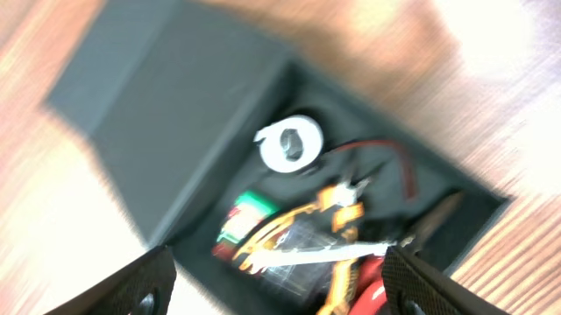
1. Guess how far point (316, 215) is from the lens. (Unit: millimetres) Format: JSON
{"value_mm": 272}
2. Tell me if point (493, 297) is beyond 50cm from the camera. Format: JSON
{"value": false}
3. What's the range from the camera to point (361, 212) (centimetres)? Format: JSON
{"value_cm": 27.1}
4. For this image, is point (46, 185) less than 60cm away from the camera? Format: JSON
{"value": true}
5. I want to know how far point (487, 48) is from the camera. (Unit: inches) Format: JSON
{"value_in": 10.1}
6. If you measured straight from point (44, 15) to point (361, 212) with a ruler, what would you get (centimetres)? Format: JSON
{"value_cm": 41.8}
